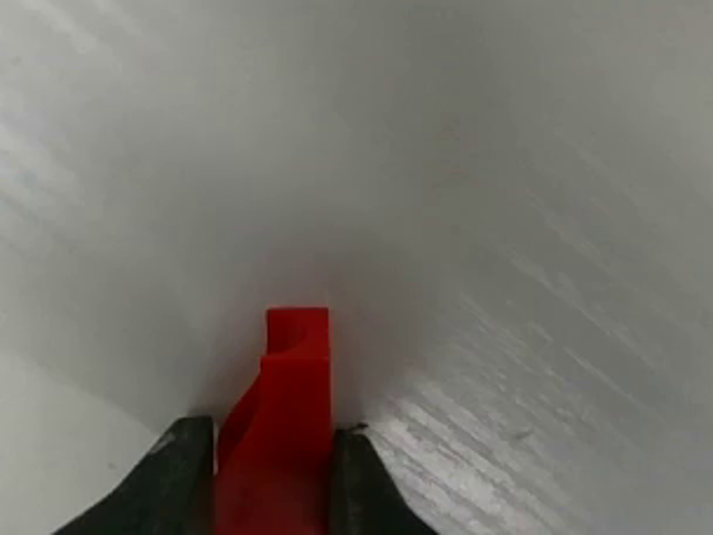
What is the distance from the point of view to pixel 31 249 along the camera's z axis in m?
0.134

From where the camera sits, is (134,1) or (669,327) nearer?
(134,1)

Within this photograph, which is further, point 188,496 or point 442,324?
point 442,324

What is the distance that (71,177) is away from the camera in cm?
13.0

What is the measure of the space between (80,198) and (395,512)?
64 millimetres

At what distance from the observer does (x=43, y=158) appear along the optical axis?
12.8cm

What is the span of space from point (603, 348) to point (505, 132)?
0.039m

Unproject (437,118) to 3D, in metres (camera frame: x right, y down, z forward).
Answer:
(0.011, -0.020, 0.129)

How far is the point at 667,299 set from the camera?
142 millimetres

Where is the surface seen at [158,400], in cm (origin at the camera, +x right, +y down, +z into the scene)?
(-3.2, 2.1, 14.5)

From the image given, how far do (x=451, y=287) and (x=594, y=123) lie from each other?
0.100 feet

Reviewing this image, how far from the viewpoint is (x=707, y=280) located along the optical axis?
14.1cm

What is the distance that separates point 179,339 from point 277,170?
1.22 inches

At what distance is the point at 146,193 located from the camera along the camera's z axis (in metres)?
0.131

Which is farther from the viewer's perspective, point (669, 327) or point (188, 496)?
point (669, 327)

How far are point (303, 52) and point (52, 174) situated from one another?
3.9 centimetres

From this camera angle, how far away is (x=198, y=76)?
125 millimetres

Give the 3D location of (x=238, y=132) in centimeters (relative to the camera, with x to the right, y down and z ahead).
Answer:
(-1.6, -1.8, 12.8)

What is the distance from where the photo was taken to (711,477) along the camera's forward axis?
6.13 inches

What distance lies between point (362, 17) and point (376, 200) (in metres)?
0.025

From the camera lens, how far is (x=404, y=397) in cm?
14.6
